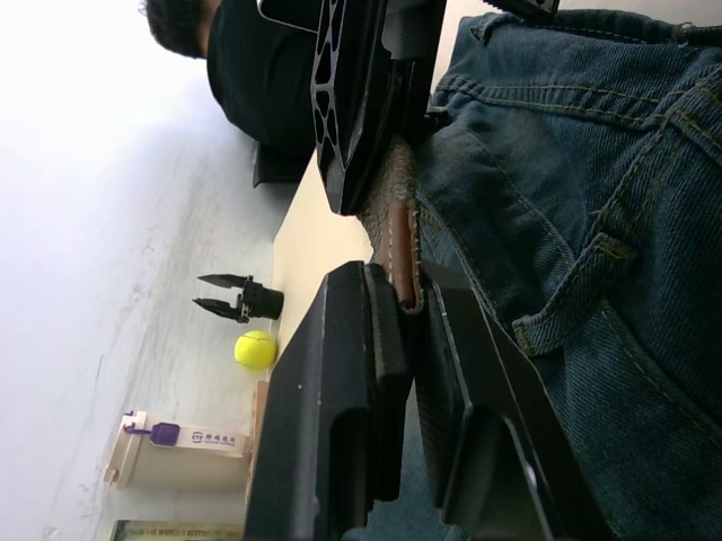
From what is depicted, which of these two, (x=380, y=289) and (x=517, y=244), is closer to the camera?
(x=380, y=289)

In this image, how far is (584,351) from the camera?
136mm

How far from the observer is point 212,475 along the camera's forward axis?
53.6 centimetres

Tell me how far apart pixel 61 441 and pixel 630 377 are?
0.661 metres

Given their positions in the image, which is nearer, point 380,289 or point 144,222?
point 380,289

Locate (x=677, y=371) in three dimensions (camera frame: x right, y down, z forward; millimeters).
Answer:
(84, 27, 114)

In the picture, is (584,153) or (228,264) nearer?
(584,153)

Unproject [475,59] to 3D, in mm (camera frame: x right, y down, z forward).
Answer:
(67, -120, 252)

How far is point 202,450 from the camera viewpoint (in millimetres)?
528

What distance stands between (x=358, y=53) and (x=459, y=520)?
0.129 m

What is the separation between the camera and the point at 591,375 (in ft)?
0.435

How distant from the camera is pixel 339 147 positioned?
14.9 cm

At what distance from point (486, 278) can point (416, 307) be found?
107mm

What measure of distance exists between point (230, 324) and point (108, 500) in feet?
1.009

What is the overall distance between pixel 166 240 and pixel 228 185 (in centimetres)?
21.8

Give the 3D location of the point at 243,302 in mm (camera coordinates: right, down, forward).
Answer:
(-186, 55, 707)

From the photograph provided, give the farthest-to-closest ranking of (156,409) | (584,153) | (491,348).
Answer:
(156,409) > (584,153) > (491,348)

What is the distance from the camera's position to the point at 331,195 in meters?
0.163

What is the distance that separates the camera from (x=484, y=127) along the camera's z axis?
216 millimetres

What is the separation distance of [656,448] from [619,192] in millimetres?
73

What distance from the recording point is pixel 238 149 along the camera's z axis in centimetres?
107.8

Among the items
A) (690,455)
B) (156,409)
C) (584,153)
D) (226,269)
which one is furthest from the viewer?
(226,269)

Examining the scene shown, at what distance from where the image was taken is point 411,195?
0.340 feet
